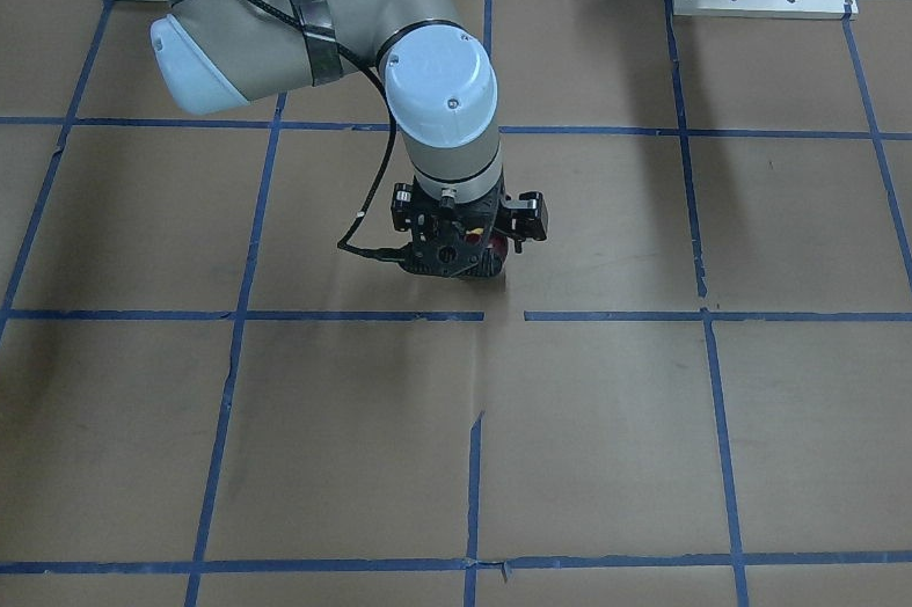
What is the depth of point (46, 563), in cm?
71.8
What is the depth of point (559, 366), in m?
0.830
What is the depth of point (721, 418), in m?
0.810
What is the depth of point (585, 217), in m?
0.912
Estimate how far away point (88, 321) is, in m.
0.832
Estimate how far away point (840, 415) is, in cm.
81.8
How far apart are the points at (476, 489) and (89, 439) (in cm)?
37.4
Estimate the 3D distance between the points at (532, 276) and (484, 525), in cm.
25.6
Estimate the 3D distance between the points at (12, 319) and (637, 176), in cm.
68.1
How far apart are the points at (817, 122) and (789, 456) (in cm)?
41.4
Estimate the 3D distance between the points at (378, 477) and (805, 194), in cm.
56.7
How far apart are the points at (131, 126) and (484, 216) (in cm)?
52.7
